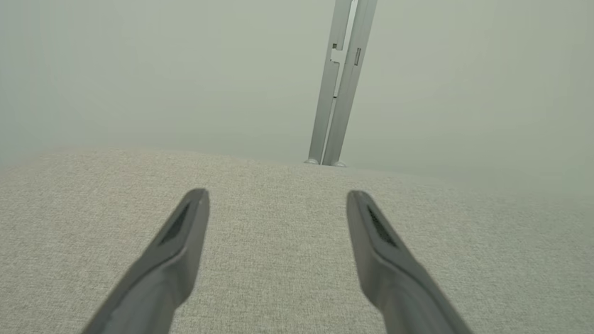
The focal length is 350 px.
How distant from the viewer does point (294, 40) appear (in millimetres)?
727

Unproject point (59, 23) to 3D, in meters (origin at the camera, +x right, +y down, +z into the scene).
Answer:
(-0.483, -0.295, 0.669)

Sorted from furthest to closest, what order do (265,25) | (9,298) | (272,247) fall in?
(265,25) → (272,247) → (9,298)

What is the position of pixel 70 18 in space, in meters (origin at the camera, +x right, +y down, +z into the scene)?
(-0.459, -0.303, 0.667)

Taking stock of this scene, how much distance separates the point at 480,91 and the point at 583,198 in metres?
0.332

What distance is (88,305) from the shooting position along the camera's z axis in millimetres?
226

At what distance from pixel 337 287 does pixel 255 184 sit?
17.4 centimetres

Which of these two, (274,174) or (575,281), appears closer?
(575,281)

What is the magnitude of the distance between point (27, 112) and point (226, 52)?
18.98 inches

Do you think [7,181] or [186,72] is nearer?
[7,181]

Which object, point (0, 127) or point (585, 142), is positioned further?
point (585, 142)

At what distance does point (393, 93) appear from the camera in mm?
789

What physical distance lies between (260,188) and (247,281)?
15.0 centimetres

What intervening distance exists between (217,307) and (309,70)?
60.4cm

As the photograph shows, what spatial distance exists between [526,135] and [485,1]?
1.094ft

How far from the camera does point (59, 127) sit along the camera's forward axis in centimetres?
75.7

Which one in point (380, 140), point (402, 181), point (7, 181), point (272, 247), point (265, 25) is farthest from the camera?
point (380, 140)

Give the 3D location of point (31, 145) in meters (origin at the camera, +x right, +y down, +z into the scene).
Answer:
(-0.633, -0.054, 0.766)

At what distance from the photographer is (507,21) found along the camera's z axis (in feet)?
2.431

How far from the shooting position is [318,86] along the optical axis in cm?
77.3

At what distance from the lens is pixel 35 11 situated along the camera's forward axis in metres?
0.654

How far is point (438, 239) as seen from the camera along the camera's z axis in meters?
0.363

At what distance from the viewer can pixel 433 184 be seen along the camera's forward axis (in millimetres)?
503
